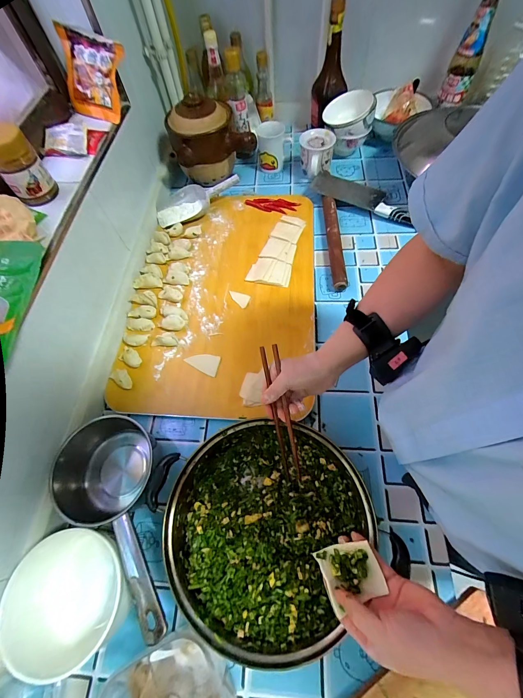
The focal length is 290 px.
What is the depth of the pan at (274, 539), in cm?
41.7
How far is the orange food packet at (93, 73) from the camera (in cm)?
56.9
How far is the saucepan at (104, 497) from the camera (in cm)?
42.3
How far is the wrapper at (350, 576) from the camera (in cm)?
32.4
